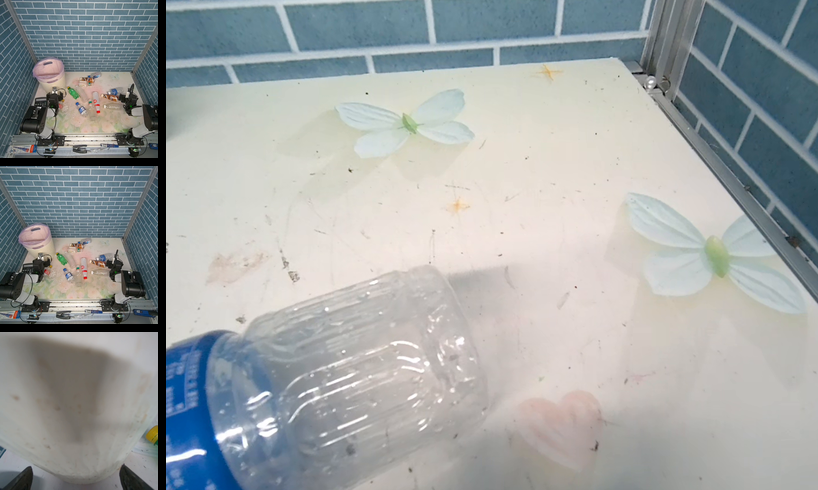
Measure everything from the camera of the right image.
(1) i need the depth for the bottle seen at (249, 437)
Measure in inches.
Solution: 4.1 inches.
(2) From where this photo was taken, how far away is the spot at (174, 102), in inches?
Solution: 14.0 inches.
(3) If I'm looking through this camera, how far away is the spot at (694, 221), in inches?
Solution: 9.8 inches.
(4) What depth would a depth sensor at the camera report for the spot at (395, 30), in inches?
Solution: 15.7 inches.
